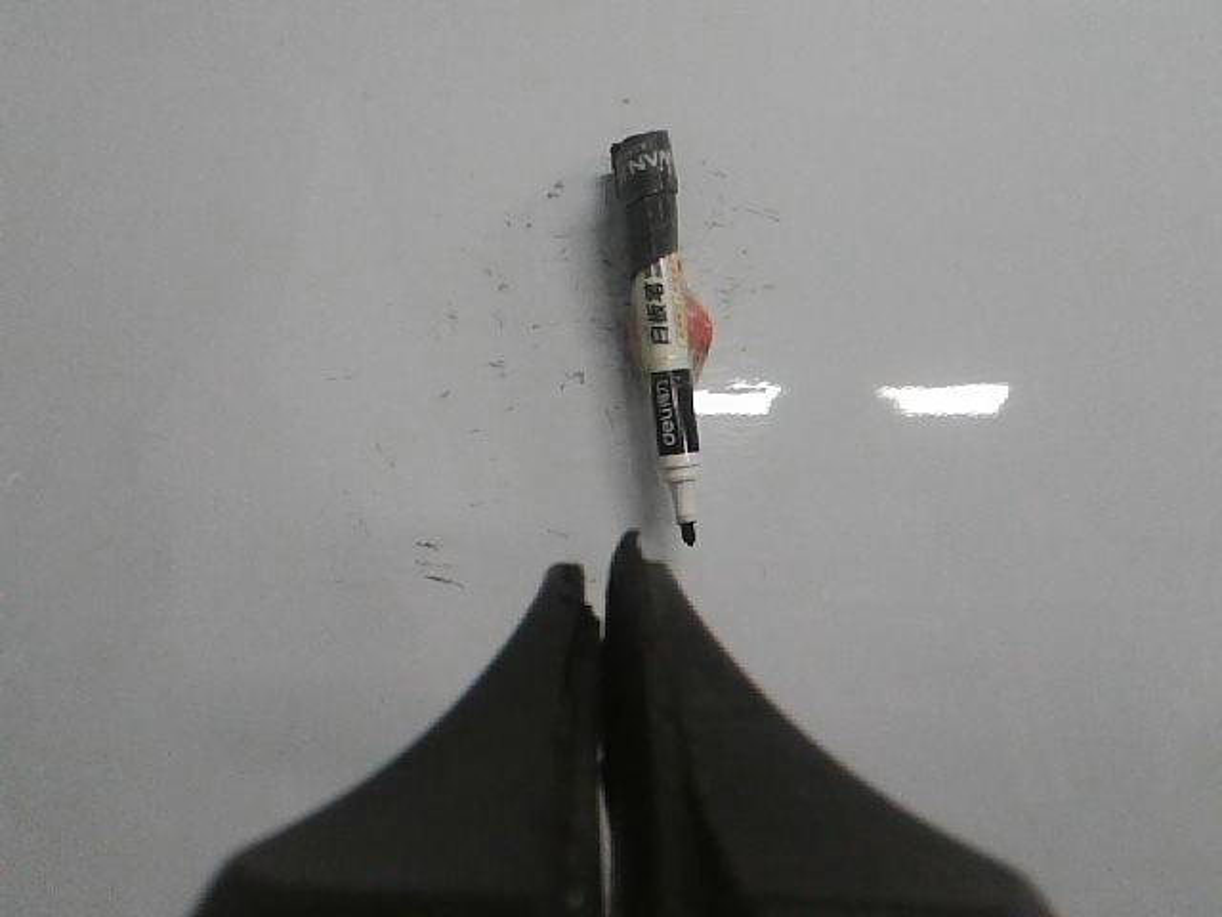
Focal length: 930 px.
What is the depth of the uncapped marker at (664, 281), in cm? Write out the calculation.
True span ≈ 13.9 cm
Edges: (646, 133), (696, 529)
Span in the image = √((696 - 646)² + (529 - 133)²) = 399 px
Distance = focal length · true span / span in the image = 930 · 13.9 / 399 = 32.4 cm
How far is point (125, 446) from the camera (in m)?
0.347
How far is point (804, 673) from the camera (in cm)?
33.3
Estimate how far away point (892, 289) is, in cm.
34.1
